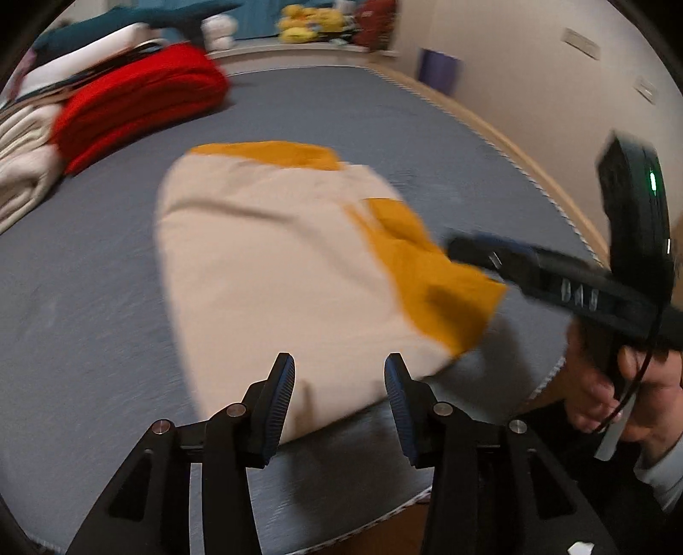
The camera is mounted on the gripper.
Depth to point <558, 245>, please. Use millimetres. 464 mm.
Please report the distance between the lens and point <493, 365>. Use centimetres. 29.4 cm.
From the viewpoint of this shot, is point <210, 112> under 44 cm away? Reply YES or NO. NO.
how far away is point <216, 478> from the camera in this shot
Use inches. 1.9 in.
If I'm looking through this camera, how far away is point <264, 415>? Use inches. 3.1 in.
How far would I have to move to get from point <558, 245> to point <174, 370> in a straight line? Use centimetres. 76.7 cm.
